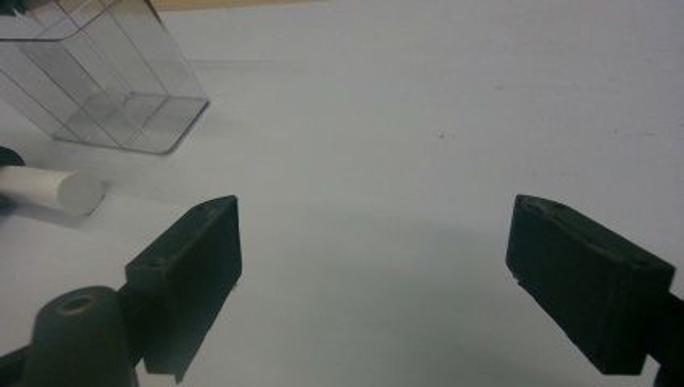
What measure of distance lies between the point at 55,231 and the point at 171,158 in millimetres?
81

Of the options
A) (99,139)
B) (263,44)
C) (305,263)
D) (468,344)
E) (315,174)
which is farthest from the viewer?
(263,44)

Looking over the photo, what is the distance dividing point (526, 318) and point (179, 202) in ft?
0.62

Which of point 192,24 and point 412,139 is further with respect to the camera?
point 192,24

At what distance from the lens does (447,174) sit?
0.18 m

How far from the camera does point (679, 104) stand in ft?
0.60

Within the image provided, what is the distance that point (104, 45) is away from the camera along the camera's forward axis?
0.19 m

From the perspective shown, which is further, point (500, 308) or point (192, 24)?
point (192, 24)

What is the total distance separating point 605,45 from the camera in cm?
21.9

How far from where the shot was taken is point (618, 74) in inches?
7.97

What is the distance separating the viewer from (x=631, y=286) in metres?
0.06

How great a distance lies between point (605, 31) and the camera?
8.92 inches

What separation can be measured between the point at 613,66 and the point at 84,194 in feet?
1.08

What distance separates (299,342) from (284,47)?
23.6 cm

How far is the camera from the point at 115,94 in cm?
20.0

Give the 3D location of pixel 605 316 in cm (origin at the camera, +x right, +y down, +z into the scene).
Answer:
(5.1, 2.4, 6.7)

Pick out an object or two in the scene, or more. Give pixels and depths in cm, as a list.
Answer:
- box (121, 89): 20.2 cm
- tube (57, 192): 20.0 cm

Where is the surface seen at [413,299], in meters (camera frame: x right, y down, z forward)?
(0.031, 0.045, 0.150)
